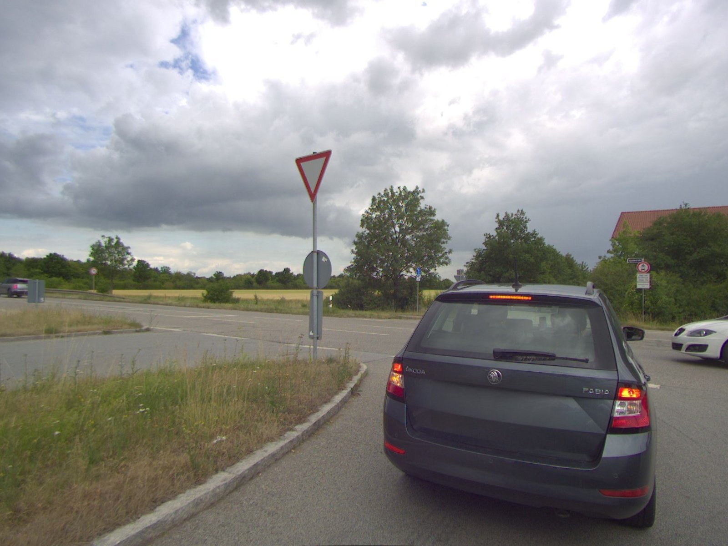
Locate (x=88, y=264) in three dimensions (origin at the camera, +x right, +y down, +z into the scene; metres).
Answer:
(-24.22, -0.76, 39.53)

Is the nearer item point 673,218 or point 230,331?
point 230,331

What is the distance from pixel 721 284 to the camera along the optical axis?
83.9 ft

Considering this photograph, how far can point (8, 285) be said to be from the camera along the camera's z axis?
3702cm

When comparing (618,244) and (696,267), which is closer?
(696,267)

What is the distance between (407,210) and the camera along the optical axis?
98.8 feet

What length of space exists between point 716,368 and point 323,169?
797cm

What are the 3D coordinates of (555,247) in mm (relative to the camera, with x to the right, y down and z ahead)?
(27846, -3608, 64824)

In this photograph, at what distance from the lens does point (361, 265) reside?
34.2m

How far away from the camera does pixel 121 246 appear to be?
4886cm

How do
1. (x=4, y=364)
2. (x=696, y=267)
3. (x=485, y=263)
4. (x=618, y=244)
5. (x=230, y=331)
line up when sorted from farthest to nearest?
(x=485, y=263) > (x=618, y=244) > (x=696, y=267) > (x=230, y=331) > (x=4, y=364)

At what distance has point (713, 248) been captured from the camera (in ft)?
88.2

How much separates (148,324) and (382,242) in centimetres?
1802

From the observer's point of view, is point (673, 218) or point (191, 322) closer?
point (191, 322)

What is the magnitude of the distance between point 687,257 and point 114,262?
51661mm

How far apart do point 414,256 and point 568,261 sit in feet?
159

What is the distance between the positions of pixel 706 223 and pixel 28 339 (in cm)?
3329

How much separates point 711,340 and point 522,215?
3661 centimetres

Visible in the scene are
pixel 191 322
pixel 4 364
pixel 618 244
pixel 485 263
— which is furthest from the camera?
pixel 485 263

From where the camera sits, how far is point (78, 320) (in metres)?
12.1

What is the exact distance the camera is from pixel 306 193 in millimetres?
7092

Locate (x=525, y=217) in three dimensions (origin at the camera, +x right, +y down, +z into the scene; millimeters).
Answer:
(16005, -5260, 44118)

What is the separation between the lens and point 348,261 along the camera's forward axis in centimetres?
3056
